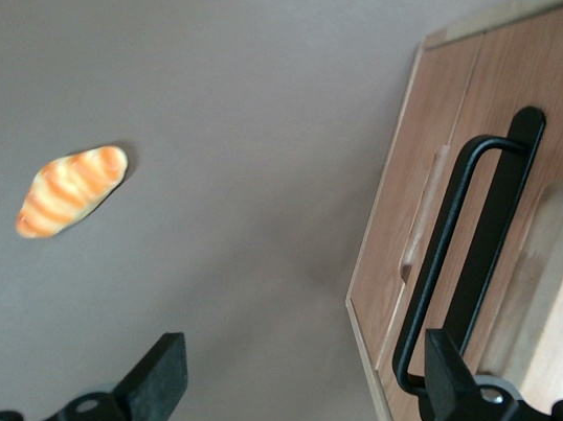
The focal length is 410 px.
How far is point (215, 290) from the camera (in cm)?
50.4
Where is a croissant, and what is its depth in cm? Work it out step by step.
Pixel: (72, 191)
Edges: (17, 229), (120, 147)
Size in the image = √((120 - 17)² + (229 - 147)²) = 132 px
Physical size ≈ 13.9 cm
Depth = focal length × physical size / size in the image = 410 × 13.9 / 132 = 43.2 cm
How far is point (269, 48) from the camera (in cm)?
44.7
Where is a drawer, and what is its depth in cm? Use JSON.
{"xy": [497, 120], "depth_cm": 25.5}
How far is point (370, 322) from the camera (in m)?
0.395
